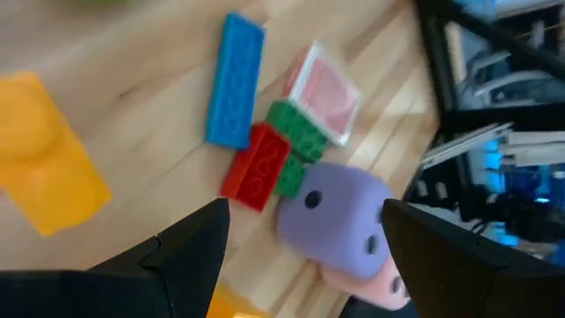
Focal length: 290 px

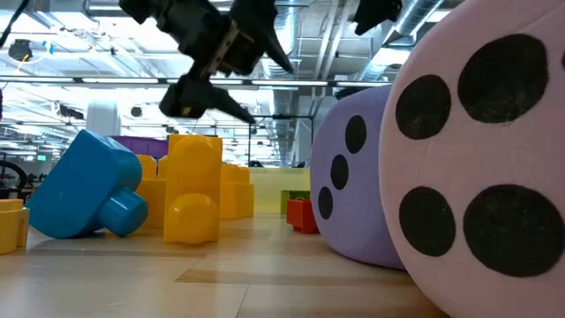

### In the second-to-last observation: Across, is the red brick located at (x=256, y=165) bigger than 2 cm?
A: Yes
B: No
A

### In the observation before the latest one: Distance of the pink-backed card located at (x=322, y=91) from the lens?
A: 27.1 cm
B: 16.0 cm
A

